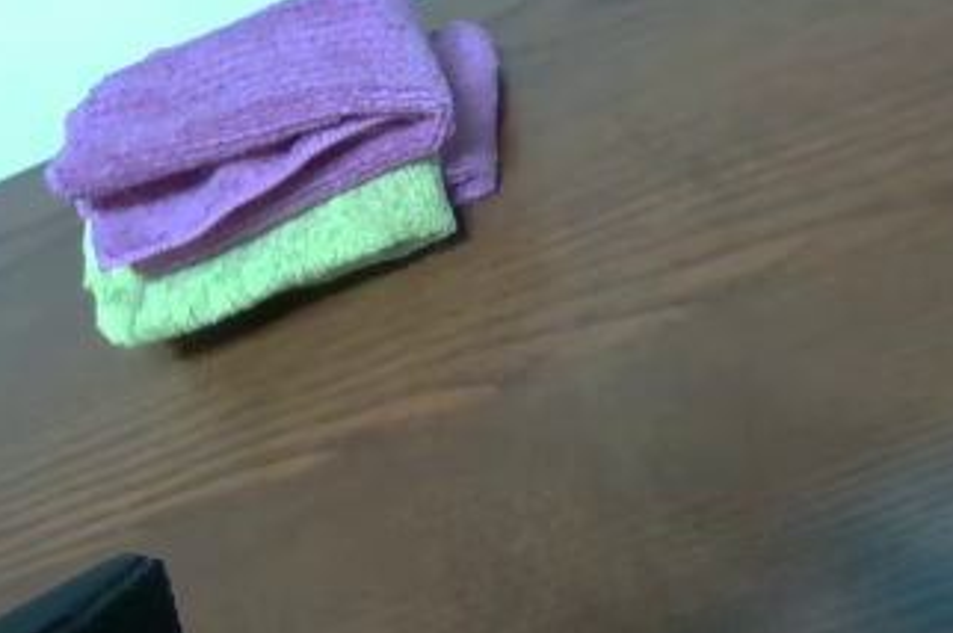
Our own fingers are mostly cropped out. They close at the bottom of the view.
> Is the purple cloth located at [273, 113] within a radius of 60 centimeters around the gripper fingertips? Return a boolean.
true
> What is the lateral distance, with direction, from the gripper tips to the lime-green microfiber cloth located at [383, 220]? Reply in plain English.
The side-to-side move that centers the gripper on the lime-green microfiber cloth located at [383, 220] is 8.7 centimeters left.
> Along the approach axis only, how far from the fingertips to the lime-green microfiber cloth located at [383, 220]? Reply in plain English.
The remaining forward travel before the fingers are even with the lime-green microfiber cloth located at [383, 220] is 27.6 centimeters.
